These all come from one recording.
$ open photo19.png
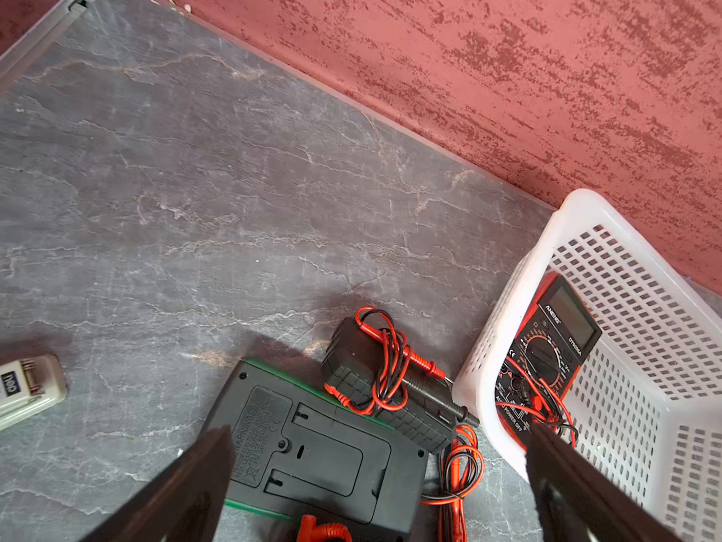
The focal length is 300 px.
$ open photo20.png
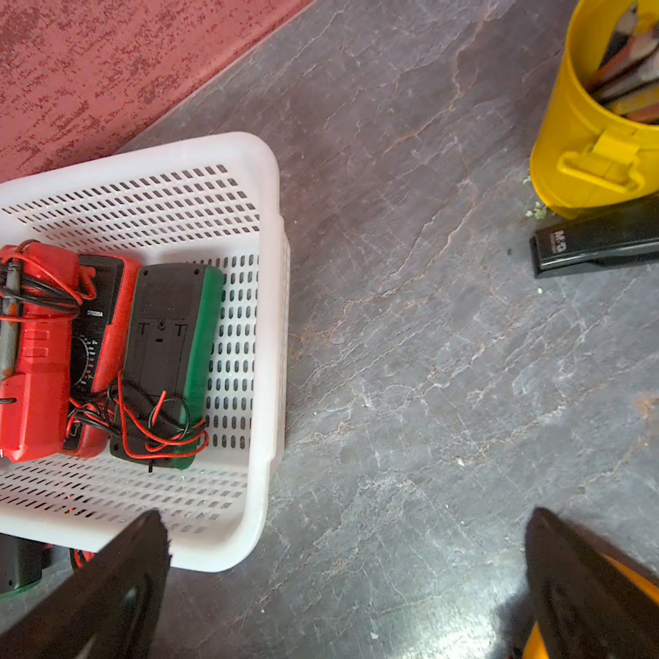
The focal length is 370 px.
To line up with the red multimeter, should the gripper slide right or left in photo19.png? right
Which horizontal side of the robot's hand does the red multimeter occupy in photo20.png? left
